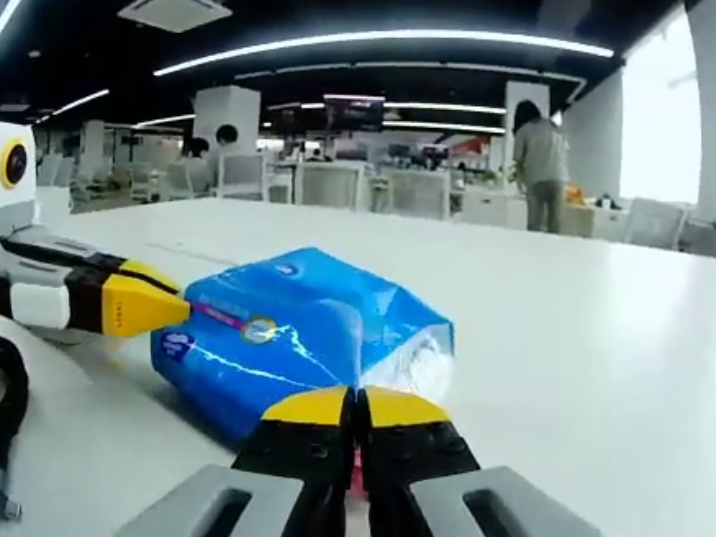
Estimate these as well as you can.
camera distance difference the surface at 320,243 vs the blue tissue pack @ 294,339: 0.42 m
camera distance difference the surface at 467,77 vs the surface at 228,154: 1.85 m
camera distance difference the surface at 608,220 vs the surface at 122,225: 1.87 m
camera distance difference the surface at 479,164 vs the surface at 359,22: 1.64 m
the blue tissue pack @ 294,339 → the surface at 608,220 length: 3.23 m
